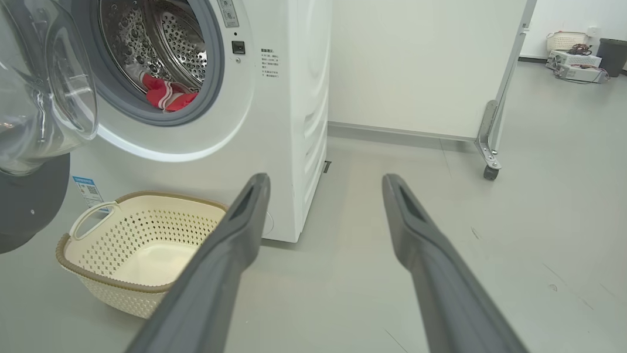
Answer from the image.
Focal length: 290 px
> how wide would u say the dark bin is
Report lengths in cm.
About 22.7 cm.
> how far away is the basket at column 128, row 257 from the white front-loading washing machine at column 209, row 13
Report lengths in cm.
About 54.0 cm.
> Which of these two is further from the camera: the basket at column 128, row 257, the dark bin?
The dark bin.
